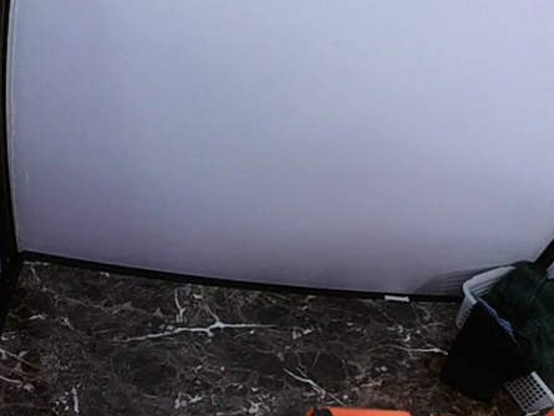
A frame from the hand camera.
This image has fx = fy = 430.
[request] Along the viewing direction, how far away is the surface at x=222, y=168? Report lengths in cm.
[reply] 65.0
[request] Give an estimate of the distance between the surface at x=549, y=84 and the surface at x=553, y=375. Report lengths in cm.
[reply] 57.0
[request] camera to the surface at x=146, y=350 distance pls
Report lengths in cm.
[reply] 61.8
